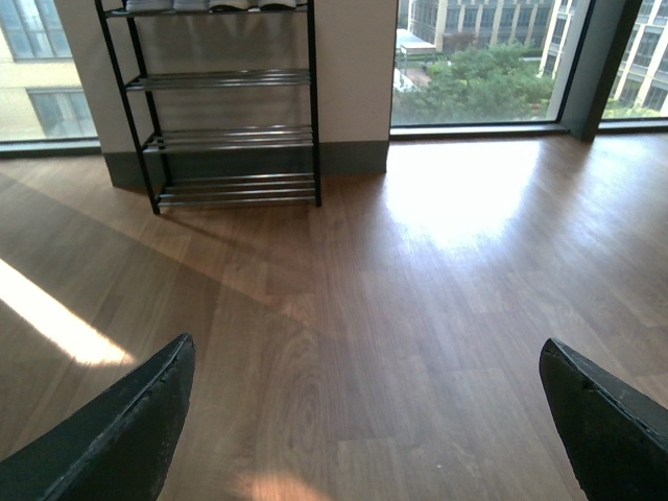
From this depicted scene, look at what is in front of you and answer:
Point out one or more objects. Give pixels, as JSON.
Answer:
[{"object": "dark skirting", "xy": [350, 157]}, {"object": "shoe rack", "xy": [224, 104]}]

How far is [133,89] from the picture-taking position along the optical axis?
113.8 cm

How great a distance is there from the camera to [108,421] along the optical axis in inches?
2.71

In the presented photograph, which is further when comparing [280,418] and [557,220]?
[557,220]

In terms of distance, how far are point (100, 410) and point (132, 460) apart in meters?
0.011

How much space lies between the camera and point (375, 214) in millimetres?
1251

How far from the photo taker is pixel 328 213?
125.3cm

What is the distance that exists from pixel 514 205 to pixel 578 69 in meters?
0.759

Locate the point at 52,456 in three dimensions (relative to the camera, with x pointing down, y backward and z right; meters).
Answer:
(0.030, -0.062, -0.042)

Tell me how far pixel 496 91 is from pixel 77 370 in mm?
1691

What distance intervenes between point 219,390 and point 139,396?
702mm

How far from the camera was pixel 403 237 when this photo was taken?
1.144 meters

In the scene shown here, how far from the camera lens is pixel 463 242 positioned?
1.117 meters

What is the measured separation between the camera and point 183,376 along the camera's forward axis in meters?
0.090

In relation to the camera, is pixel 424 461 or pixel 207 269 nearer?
pixel 424 461

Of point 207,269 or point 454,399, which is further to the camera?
point 207,269

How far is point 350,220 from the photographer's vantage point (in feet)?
3.991

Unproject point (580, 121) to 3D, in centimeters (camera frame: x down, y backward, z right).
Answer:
(-53.7, -165.1, 98.8)
